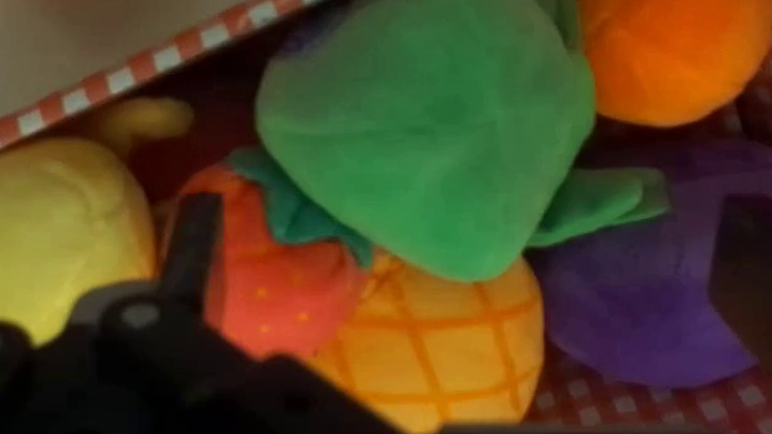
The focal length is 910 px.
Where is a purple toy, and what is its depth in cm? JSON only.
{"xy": [636, 323], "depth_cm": 23.2}
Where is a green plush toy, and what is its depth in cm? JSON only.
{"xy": [426, 96], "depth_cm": 17.1}
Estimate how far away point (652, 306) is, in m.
0.23
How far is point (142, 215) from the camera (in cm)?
18.9
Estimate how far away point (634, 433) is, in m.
0.10
